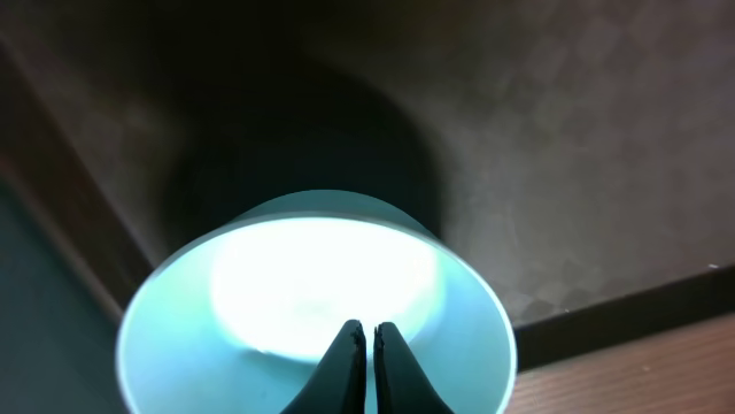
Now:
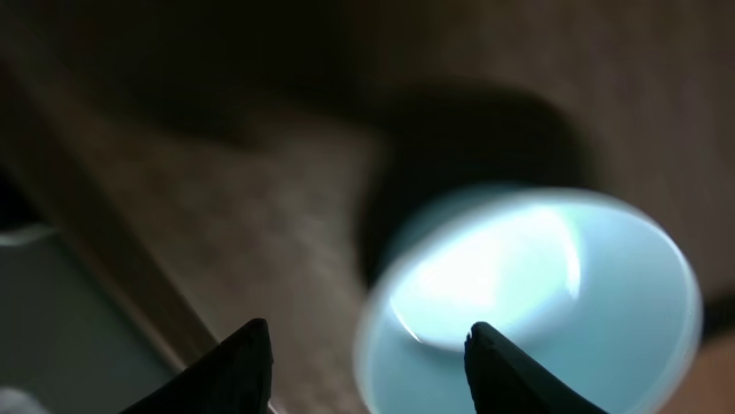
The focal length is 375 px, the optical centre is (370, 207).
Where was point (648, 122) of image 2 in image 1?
[697, 43]
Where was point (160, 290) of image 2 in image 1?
[85, 189]
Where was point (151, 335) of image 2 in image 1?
[68, 242]
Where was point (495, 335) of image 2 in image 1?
on the gripper
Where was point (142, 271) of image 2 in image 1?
[63, 162]
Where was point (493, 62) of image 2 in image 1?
out of view
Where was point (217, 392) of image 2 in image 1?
on the gripper
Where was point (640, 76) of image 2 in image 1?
out of view
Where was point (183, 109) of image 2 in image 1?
out of view
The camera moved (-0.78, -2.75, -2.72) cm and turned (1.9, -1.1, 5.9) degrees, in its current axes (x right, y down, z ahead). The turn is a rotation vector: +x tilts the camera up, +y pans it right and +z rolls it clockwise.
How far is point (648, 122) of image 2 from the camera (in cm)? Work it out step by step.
In image 1: (697, 43)
Lens distortion: small
Without the rotation = (697, 43) rotated by (-1.9, 1.1, -5.9) degrees = (687, 22)
Disparity in y = 22 − 122 = -100 px
Pixels from centre = 22 − 207 = -185 px
Depth = (focal length × move down − pixels from centre × move ahead) ÷ disparity = (375 × (-2.75) − (-185) × (-2.72)) ÷ (-100) = (-1031.25 − 503.2) ÷ (-100) = -1534.45 ÷ (-100) = 15.3 cm
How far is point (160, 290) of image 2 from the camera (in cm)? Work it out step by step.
In image 1: (85, 189)
Lens distortion: small
Without the rotation = (85, 189) rotated by (-1.9, 1.1, -5.9) degrees = (96, 230)
Disparity in x = 96 − 160 = -64 px
Pixels from centre = 96 − 370 = -274 px
Depth = (focal length × move right − pixels from centre × move ahead) ÷ disparity = (375 × (-0.78) − (-274) × (-2.72)) ÷ (-64) = (-292.5 − 745.28) ÷ (-64) = -1037.78 ÷ (-64) = 16.2 cm
